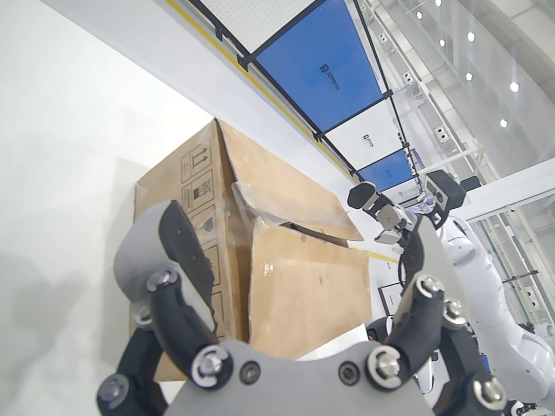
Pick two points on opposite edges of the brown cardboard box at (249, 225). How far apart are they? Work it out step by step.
Physical span ≈ 27.1 cm
Opposite edges: (189, 139), (328, 340)
Apparent span = sqrt((328 - 189)^2 + (340 - 139)^2) = 244 px
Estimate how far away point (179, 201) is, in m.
0.24
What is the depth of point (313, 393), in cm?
5.5
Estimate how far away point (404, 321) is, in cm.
7.3
